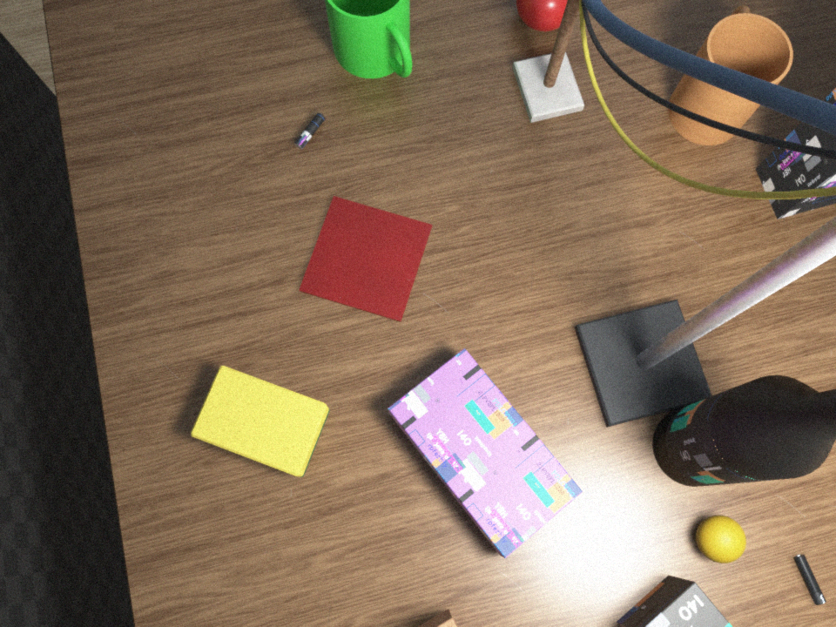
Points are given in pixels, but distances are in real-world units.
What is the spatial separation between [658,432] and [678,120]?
33.7 cm

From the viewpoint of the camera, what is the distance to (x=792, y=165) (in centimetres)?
74.1

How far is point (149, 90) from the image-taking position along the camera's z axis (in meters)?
0.83

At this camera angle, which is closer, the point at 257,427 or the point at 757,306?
the point at 257,427

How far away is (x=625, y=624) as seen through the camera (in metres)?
0.66

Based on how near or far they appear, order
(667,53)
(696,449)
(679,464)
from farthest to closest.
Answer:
(679,464)
(696,449)
(667,53)

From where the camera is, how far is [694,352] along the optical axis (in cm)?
73.8

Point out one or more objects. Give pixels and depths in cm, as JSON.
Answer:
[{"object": "box", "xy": [484, 453], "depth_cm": 68.7}, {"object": "mug", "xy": [371, 37], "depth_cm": 75.9}]

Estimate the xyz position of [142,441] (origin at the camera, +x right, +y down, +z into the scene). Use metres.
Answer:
(-0.269, 0.125, 0.729)

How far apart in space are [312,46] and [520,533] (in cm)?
56.8

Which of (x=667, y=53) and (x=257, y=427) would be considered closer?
(x=667, y=53)

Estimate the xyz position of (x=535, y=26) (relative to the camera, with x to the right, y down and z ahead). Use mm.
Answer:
(129, -316, 822)

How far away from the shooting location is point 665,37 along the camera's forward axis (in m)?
0.85

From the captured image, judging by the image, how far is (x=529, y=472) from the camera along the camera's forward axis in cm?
68.3

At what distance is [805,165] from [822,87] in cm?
17.4

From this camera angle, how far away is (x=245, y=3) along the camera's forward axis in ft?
2.81

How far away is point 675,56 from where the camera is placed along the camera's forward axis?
1.695 ft
